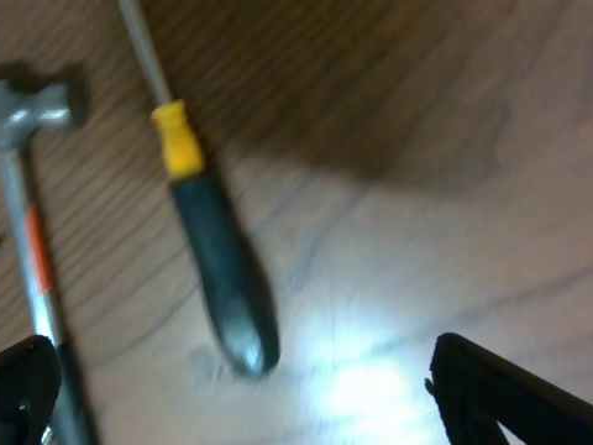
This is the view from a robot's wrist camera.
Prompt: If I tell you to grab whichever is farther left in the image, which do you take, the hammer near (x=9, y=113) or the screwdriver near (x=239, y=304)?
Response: the hammer

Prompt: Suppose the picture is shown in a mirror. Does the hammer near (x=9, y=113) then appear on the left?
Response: no

